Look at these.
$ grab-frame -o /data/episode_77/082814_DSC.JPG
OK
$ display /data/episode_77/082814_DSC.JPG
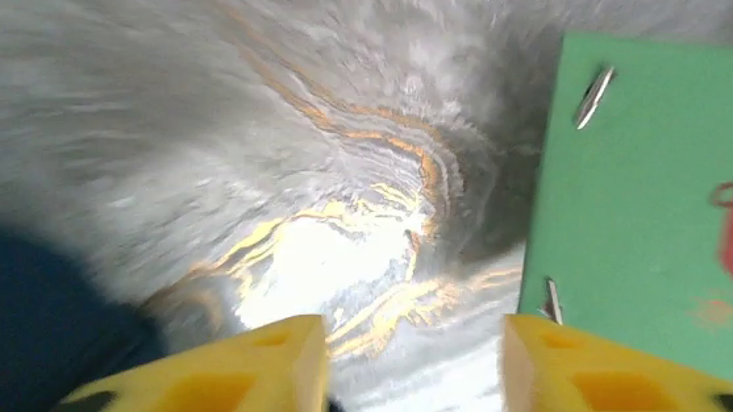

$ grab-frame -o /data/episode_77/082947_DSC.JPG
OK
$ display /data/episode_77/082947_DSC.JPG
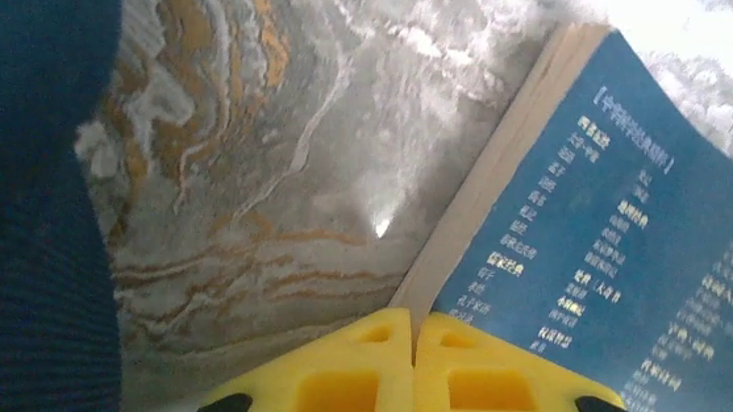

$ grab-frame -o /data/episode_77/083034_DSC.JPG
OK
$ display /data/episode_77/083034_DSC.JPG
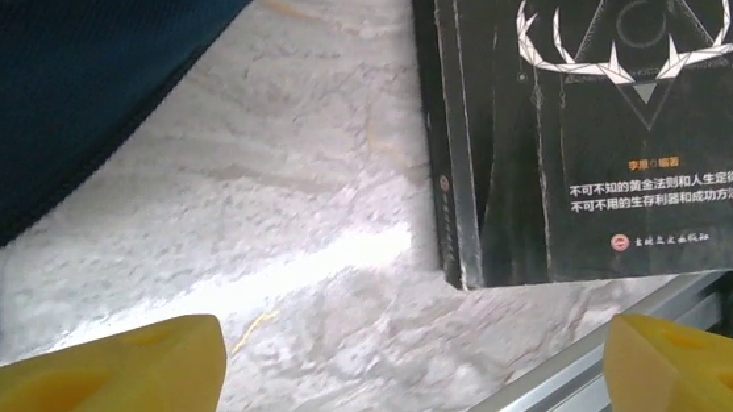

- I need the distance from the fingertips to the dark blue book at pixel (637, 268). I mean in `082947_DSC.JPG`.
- roughly 0.054 m
